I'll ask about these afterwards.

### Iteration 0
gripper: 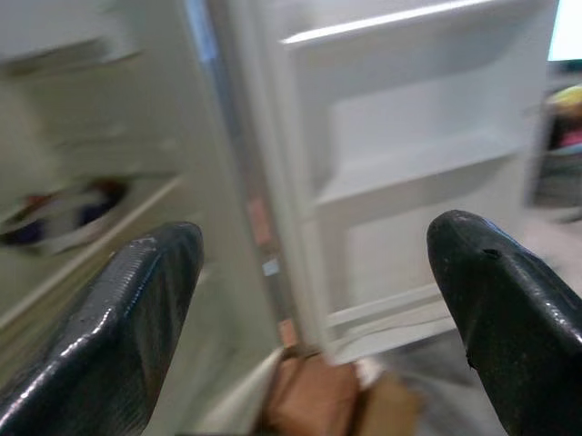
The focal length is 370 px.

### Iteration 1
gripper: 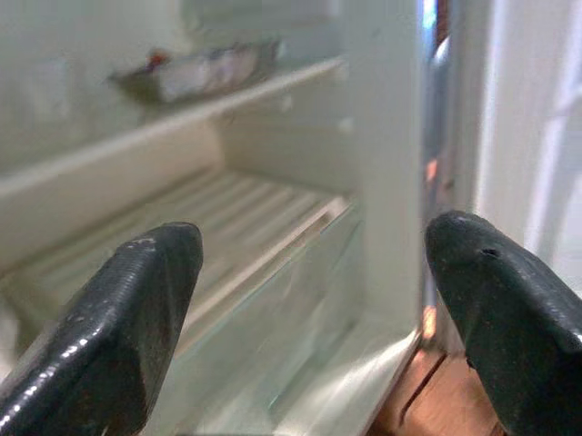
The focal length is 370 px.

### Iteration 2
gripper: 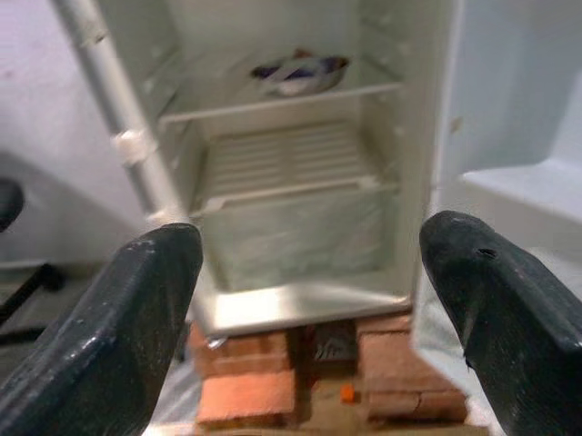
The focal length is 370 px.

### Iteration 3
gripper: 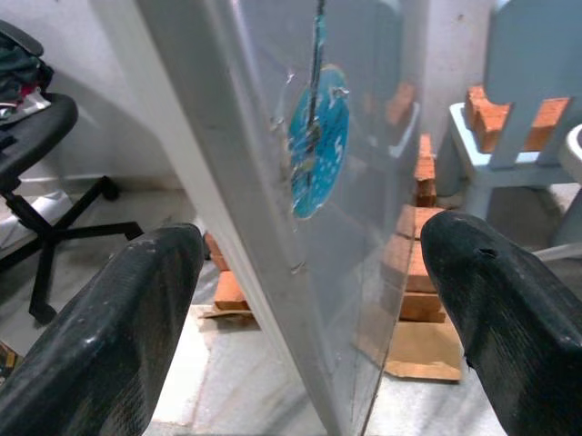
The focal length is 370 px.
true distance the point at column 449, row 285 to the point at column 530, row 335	1.0 in
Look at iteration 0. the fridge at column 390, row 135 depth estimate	22.1 in
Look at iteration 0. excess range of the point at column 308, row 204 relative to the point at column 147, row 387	18.0 in
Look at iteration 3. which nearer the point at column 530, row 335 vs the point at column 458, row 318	the point at column 530, row 335
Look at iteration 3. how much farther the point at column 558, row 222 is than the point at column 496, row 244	35.3 in
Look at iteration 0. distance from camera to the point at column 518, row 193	23.1 in
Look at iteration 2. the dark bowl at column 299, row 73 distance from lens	22.2 in
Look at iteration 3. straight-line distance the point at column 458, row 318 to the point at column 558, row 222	43.9 in
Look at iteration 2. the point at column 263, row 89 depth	22.7 in
